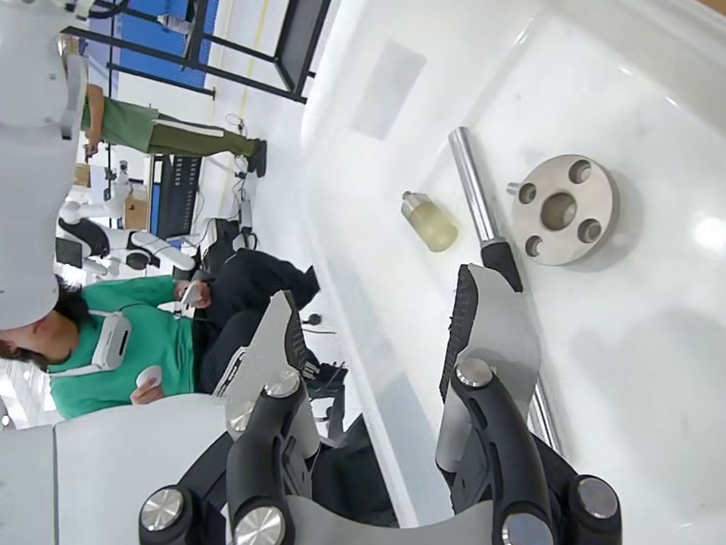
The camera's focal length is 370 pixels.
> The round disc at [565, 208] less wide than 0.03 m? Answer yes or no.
no
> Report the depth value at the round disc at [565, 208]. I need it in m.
About 0.20 m from the camera.
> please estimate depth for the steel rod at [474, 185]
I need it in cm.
It's about 25 cm away.
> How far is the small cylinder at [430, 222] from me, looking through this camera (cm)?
The depth is 27 cm.
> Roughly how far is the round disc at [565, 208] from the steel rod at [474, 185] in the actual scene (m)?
The distance is about 0.07 m.
